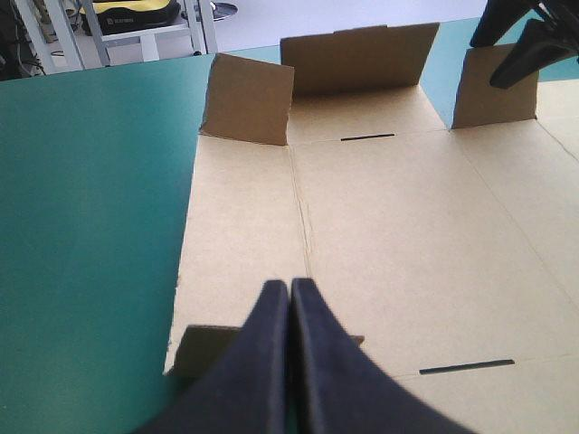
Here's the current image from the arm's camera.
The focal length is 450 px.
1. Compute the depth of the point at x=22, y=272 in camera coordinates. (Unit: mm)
376
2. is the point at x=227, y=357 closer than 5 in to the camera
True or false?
true
